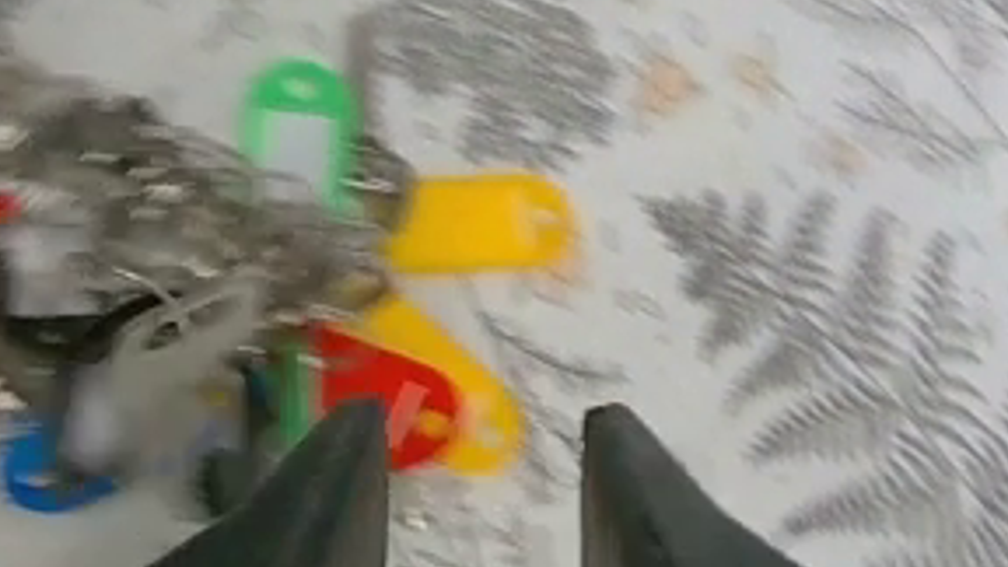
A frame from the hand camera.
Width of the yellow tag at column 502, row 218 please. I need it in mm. 21 millimeters or so.
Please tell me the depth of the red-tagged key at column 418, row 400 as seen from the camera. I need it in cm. 26.1 centimeters from the camera.
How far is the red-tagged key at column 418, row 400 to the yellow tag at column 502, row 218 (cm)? Close to 5.5 centimeters.
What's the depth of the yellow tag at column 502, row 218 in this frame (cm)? Somewhere near 30.0 centimeters.
